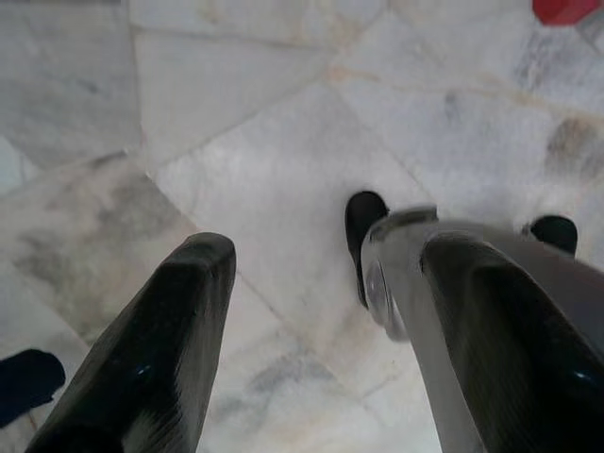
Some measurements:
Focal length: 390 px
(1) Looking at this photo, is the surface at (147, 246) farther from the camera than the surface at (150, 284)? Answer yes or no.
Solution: Yes
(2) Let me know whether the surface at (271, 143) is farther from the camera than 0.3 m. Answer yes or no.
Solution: Yes
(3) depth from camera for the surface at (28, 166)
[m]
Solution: The surface at (28, 166) sits about 0.658 m away.
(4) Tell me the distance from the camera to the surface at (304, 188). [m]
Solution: I'd say 0.622 m.
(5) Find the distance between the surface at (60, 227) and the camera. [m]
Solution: 0.664 m, roughly.
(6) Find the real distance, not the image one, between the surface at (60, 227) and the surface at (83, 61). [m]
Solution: I get 0.286 m.
